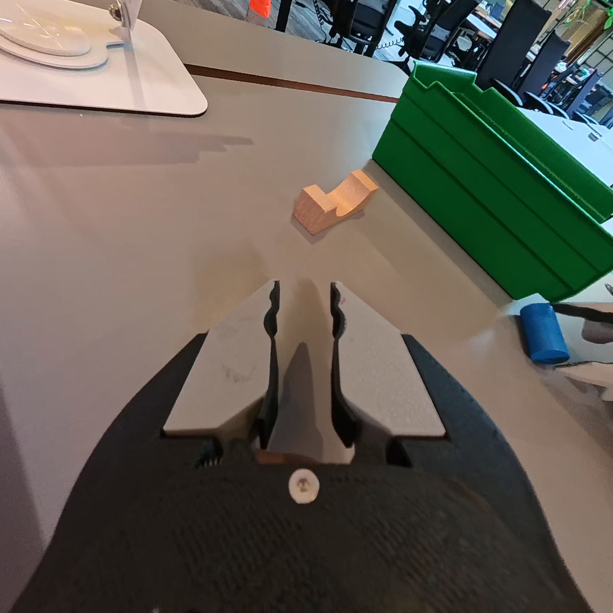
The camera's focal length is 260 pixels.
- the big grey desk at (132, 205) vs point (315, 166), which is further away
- point (315, 166)
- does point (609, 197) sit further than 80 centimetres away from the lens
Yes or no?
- no
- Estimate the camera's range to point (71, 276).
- approximately 14.5 centimetres
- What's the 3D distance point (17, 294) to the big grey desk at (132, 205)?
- approximately 8.6 centimetres
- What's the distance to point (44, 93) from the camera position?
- approximately 19.3 centimetres
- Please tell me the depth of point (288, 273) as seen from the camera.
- approximately 20.6 centimetres
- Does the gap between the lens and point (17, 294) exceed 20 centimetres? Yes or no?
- no
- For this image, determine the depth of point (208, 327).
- approximately 16.1 centimetres
